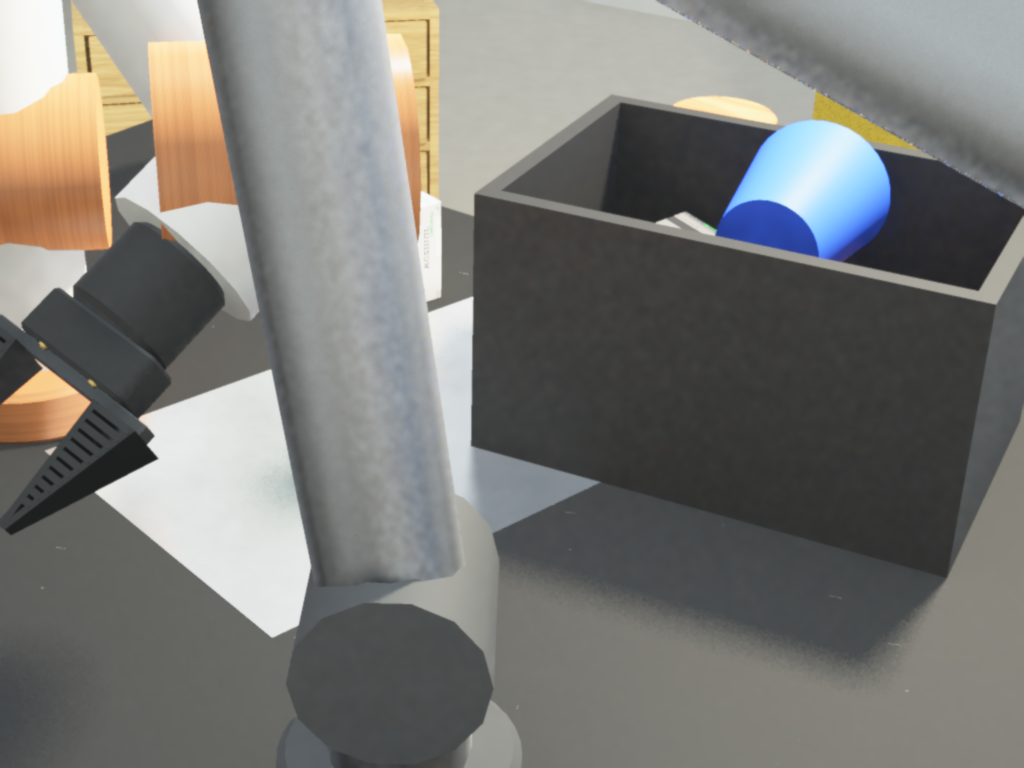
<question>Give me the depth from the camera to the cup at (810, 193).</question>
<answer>97.2 centimetres</answer>
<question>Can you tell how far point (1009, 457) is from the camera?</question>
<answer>106.1 centimetres</answer>
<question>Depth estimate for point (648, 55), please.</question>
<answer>468.9 centimetres</answer>
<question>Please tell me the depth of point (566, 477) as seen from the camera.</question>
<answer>102.6 centimetres</answer>
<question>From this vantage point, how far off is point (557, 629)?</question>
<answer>89.3 centimetres</answer>
